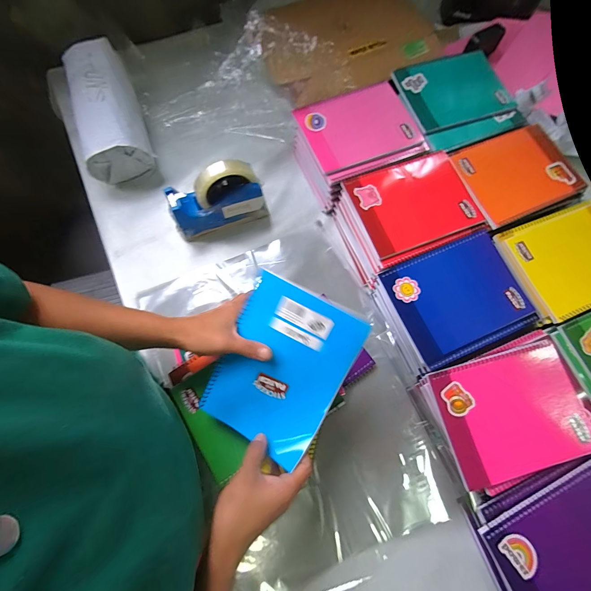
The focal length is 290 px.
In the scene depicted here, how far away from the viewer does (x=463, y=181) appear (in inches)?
19.25

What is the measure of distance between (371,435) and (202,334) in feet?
1.001

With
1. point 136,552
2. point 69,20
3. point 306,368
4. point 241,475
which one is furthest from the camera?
point 69,20

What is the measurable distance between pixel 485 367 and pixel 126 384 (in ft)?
1.455

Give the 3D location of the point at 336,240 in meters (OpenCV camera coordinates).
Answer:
(0.075, -0.102, 0.530)

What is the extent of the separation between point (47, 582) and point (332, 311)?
27.9 cm

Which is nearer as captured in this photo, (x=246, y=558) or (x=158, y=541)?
(x=158, y=541)

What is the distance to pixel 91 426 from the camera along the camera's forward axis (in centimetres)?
20.4

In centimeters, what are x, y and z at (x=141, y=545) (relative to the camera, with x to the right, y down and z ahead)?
(-10.2, 16.5, 18.9)

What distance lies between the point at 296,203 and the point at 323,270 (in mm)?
146

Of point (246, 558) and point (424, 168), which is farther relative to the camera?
point (424, 168)

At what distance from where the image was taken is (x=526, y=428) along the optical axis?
0.384 m

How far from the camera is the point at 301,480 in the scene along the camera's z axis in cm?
31.0

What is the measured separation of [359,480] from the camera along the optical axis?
432 mm

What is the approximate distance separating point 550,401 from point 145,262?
2.181 feet

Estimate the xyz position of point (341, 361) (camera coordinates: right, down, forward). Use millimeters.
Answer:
(54, 78, 336)

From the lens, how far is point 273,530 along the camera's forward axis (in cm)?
40.2

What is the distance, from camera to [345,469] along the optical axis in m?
0.437

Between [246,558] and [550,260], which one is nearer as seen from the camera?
[246,558]

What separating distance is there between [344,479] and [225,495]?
0.220m

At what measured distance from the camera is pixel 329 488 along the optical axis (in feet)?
1.417

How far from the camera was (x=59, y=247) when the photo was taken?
120.1cm

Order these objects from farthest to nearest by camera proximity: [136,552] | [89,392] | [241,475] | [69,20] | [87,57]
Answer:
[69,20] > [87,57] > [241,475] > [89,392] > [136,552]
